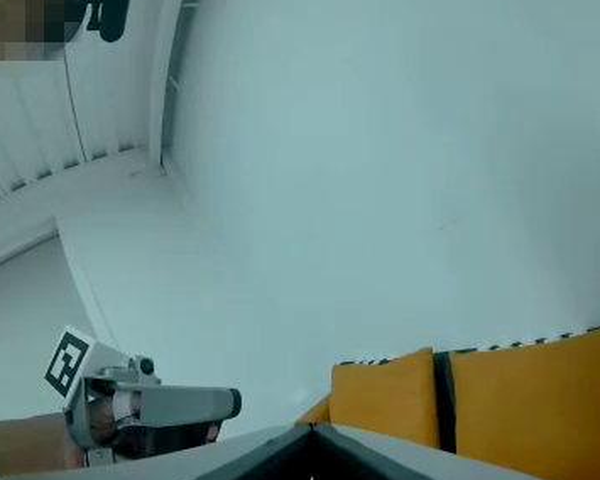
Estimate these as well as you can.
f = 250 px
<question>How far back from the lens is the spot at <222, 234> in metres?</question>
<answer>1.81</answer>
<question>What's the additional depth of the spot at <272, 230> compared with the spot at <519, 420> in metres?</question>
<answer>0.95</answer>
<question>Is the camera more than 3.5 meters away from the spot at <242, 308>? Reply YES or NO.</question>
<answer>NO</answer>
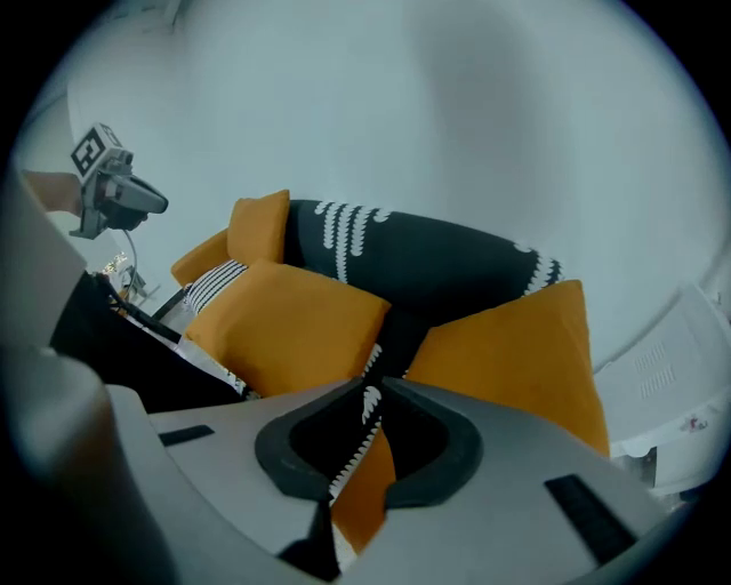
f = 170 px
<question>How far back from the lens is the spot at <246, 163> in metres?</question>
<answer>0.74</answer>
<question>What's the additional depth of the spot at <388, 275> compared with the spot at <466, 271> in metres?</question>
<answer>0.14</answer>
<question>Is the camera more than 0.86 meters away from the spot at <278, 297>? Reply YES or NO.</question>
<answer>NO</answer>
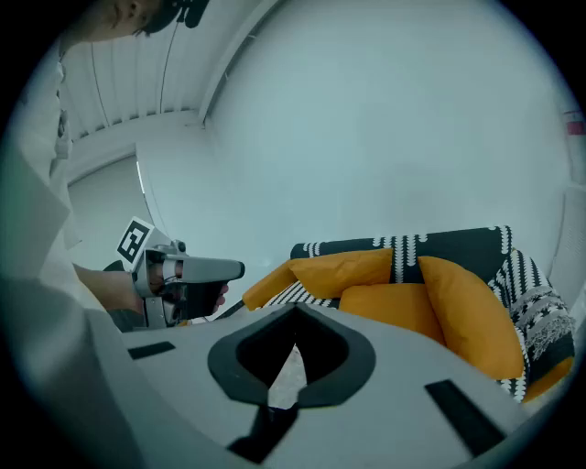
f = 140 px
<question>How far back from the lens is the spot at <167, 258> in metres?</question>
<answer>0.13</answer>
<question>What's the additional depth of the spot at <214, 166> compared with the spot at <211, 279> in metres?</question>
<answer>1.49</answer>
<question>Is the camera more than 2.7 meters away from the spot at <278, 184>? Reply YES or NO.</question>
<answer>NO</answer>
